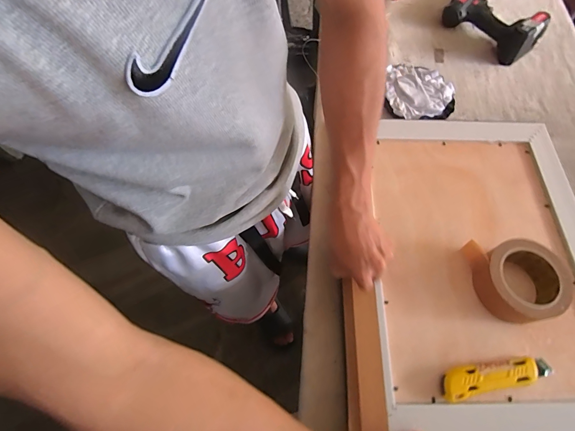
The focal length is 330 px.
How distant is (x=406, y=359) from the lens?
417 millimetres

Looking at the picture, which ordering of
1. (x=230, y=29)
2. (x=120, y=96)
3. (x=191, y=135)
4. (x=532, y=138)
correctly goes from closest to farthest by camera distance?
(x=120, y=96) → (x=230, y=29) → (x=191, y=135) → (x=532, y=138)

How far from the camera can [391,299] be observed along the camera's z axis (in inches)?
17.94

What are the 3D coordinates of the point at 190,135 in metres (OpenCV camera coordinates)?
(-0.073, -0.061, 0.256)

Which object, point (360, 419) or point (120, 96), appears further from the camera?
point (360, 419)

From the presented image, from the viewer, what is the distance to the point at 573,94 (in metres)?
0.655

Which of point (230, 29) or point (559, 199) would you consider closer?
point (230, 29)

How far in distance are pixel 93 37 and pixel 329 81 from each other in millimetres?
242

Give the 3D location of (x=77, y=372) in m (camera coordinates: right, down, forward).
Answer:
(-0.113, 0.086, 0.187)

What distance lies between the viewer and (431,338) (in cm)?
42.6

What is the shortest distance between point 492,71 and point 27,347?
0.866 metres

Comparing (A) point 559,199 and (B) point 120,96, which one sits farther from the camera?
(A) point 559,199

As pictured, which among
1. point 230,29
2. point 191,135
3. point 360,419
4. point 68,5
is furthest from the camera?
point 360,419

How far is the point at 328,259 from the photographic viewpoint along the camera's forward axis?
48.2cm

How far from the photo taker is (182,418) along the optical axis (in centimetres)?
22.5

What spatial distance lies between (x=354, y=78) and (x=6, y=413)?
78.37 inches

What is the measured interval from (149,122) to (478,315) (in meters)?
0.462

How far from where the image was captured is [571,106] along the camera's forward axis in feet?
2.095

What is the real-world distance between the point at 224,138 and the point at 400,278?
13.07 inches

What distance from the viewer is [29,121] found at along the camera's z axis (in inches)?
7.30

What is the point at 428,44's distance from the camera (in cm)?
73.4

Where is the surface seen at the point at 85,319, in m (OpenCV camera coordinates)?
(-0.112, 0.058, 0.191)

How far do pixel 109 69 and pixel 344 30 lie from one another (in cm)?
22.3
